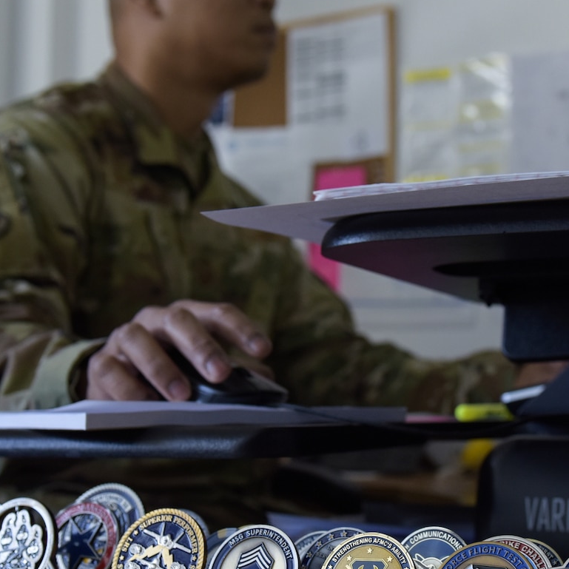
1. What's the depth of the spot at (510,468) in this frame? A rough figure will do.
33 in.
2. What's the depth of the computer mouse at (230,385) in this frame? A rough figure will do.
33 in.
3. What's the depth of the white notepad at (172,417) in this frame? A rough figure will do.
30 in.
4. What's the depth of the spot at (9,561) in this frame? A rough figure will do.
29 in.
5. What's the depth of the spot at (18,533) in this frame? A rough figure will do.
29 in.
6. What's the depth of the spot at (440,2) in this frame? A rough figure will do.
83 in.
